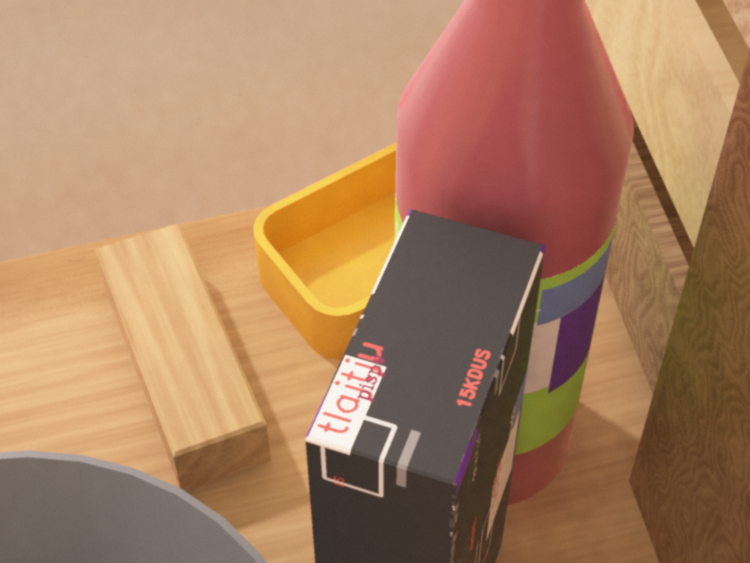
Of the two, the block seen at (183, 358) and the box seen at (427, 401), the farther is the block.
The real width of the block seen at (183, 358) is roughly 4 centimetres.
